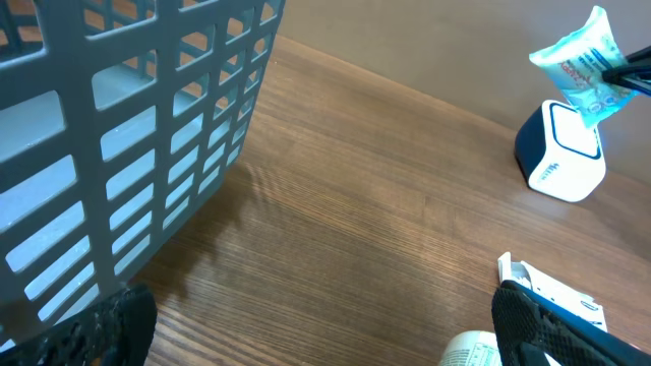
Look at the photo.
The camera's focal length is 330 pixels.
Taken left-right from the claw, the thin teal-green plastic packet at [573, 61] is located 288 mm to the right.
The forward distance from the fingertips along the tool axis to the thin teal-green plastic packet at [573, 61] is 337 mm.
